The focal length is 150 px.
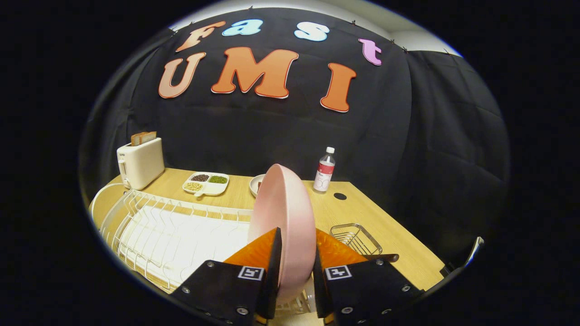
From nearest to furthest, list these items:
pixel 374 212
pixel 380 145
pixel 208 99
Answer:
pixel 374 212, pixel 208 99, pixel 380 145

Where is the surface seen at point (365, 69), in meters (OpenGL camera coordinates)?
(0.406, 0.630, -0.552)

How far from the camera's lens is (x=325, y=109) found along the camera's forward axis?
2.044 feet

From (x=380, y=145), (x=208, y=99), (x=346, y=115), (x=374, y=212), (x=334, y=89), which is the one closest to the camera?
(x=374, y=212)

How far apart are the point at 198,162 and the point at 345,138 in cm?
73.3

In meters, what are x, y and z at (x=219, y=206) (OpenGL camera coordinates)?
(-0.199, -0.118, -0.362)

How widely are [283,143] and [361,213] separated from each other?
45.9cm

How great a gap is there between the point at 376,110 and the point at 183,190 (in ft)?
3.15

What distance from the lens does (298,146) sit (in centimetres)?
67.0

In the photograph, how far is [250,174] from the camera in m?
0.68

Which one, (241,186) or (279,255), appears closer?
(279,255)

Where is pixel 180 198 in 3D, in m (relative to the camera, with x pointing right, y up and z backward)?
(-0.328, -0.100, -0.336)

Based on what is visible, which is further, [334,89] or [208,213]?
[334,89]

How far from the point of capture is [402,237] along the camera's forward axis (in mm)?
295

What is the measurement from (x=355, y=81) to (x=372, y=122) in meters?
0.27

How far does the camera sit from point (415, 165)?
2.171ft

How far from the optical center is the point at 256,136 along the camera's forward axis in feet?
2.04

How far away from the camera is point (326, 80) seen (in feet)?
1.86

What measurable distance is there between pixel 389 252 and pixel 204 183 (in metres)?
0.60

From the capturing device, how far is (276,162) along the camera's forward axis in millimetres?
682

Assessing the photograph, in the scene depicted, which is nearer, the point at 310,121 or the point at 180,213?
the point at 180,213

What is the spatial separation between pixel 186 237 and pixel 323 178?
0.47 meters

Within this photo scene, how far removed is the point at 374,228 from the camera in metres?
0.35
